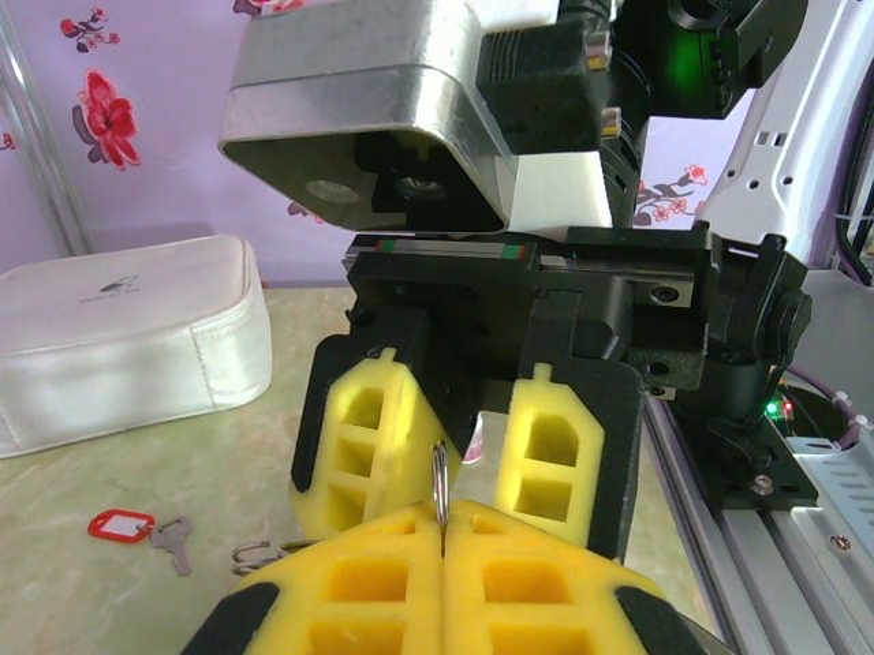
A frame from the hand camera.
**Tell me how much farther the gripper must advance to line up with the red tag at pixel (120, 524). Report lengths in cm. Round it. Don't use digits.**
eighteen centimetres

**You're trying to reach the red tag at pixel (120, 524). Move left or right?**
left

